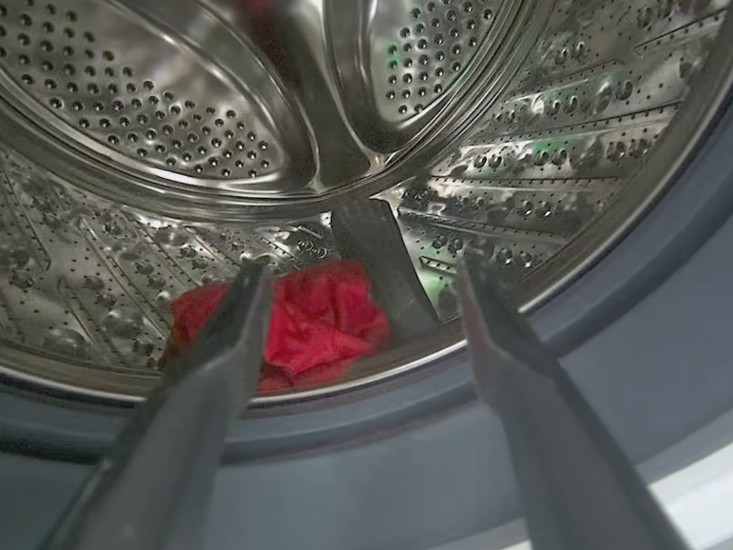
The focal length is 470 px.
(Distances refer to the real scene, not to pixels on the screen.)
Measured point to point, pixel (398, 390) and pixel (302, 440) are 0.054 meters apart.
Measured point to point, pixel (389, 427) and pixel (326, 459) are 0.034 meters apart.
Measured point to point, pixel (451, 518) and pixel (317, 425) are 0.076 meters apart.
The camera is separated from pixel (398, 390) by 0.248 meters.
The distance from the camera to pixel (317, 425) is 0.237 meters.
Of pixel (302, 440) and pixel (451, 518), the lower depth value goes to pixel (451, 518).
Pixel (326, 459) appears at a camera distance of 0.222 meters.
